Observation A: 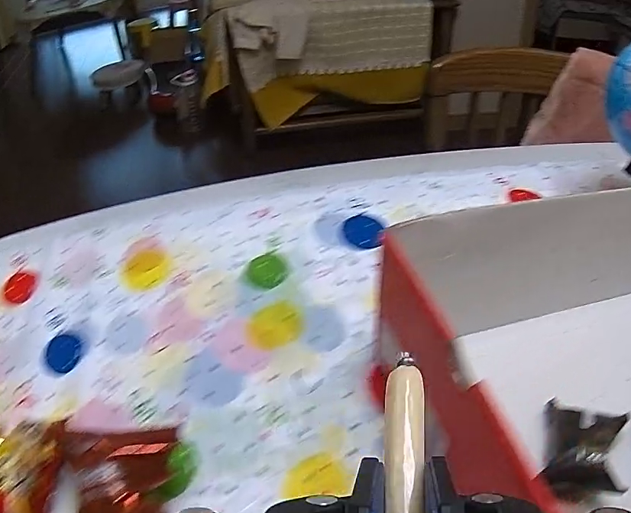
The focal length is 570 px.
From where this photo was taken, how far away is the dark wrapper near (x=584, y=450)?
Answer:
Roughly 29.1cm.
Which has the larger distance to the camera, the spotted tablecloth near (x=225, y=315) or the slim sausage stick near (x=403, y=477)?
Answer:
Looks like the spotted tablecloth.
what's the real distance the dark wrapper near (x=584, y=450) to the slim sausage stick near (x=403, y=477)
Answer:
That's roughly 21.7cm.
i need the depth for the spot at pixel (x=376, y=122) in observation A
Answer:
Around 219.8cm.
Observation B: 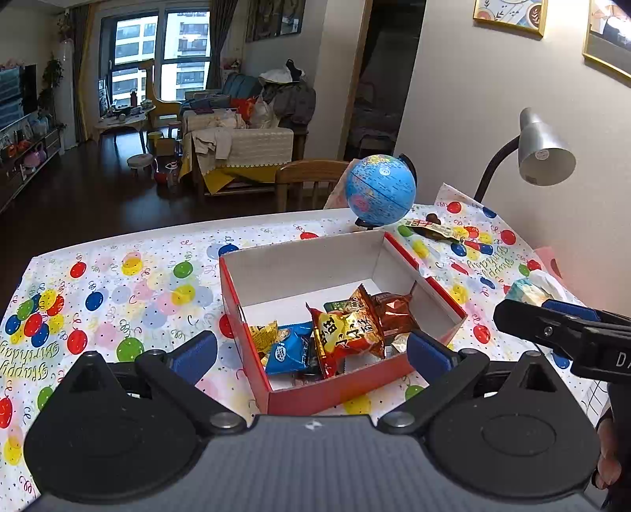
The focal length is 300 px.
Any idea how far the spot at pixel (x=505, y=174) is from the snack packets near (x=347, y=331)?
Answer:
The distance is about 83.1cm.
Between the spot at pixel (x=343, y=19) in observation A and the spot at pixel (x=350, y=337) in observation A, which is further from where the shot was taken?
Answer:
The spot at pixel (x=343, y=19) in observation A is the more distant one.
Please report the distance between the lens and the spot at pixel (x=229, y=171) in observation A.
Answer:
Maybe 207.9cm.
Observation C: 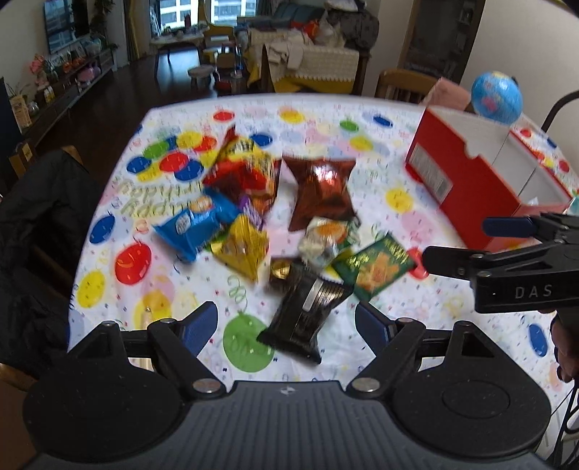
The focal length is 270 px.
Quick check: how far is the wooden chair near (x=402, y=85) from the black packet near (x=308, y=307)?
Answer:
Around 96.7cm, point to point.
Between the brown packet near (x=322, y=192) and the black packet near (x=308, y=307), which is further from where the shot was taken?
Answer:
That's the brown packet.
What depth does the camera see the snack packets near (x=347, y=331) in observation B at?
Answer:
Approximately 33.6cm.
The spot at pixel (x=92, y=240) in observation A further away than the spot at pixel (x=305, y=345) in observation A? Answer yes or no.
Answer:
yes
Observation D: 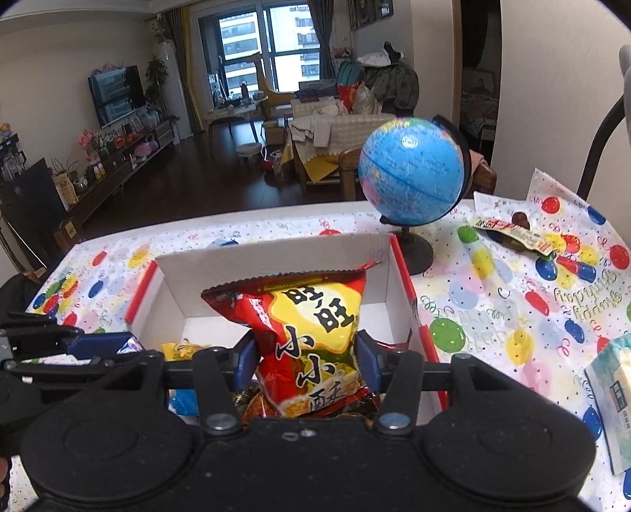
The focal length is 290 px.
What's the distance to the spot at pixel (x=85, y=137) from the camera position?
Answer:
Close to 222.0cm.
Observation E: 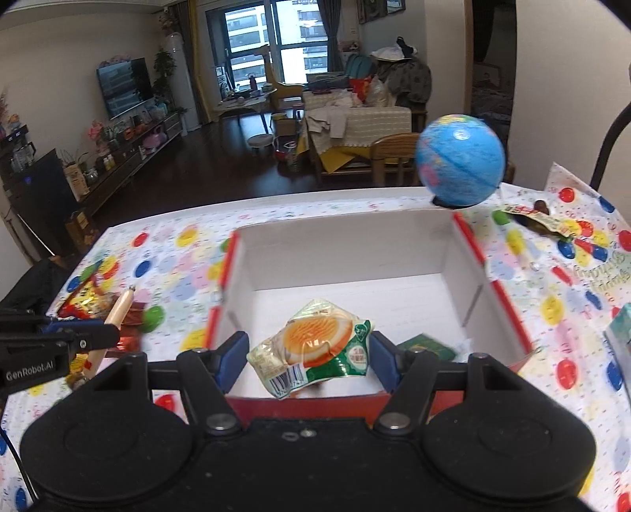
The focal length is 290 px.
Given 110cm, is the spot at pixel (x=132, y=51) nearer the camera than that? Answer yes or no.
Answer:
no
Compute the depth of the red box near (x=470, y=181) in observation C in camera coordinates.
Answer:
Roughly 28.2cm.
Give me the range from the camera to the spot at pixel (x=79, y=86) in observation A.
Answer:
I'd say 297.7cm.
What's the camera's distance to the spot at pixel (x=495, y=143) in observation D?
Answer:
About 87.3cm from the camera.
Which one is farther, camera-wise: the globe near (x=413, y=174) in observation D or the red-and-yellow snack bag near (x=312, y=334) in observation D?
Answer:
Farther: the globe
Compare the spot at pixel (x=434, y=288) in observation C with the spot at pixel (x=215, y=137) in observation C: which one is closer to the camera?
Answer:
The spot at pixel (x=434, y=288) in observation C is in front.
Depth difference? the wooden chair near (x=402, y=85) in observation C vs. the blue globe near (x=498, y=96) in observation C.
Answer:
That's about 43.1cm.
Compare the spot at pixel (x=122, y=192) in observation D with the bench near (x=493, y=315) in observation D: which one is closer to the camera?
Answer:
The bench near (x=493, y=315) in observation D is nearer.
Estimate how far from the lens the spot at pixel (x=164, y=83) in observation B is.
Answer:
It's about 357.5cm away.
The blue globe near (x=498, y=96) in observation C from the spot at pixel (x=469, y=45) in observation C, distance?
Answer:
I'd say 267.7cm.
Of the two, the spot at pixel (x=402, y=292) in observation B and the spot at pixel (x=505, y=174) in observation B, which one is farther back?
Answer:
The spot at pixel (x=505, y=174) in observation B is more distant.
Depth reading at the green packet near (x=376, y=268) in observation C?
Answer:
About 26.2cm.
